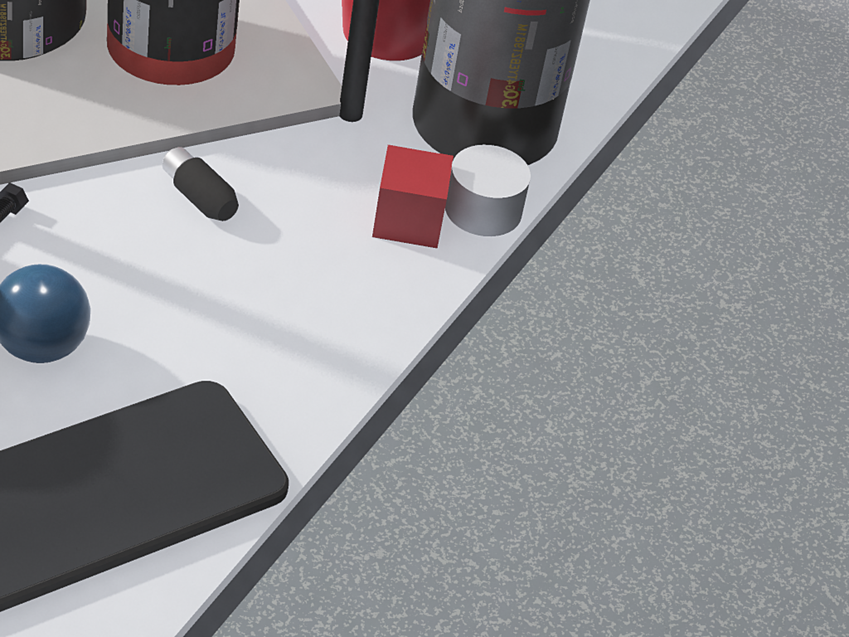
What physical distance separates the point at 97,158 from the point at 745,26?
1411 millimetres

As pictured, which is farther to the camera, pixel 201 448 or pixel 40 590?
pixel 201 448

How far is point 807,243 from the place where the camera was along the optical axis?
6.695 ft

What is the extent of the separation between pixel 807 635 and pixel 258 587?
45.2 centimetres

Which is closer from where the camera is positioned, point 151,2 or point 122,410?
point 122,410

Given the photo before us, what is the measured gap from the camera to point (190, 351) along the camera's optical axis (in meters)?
0.92

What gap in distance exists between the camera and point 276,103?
103.3 cm

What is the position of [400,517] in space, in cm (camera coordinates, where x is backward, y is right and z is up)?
(-172.7, -2.0, -16.6)

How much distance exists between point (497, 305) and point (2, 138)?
38.33 inches

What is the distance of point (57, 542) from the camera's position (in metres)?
0.82

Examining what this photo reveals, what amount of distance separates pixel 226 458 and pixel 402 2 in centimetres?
29.4

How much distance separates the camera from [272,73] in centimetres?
104.9

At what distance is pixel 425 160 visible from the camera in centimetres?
98.1

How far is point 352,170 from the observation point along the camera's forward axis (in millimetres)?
1018

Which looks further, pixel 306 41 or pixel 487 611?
pixel 487 611

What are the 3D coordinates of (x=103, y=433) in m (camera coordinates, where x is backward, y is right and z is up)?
(-0.867, -0.135, -0.048)

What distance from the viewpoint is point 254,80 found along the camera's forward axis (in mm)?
1044
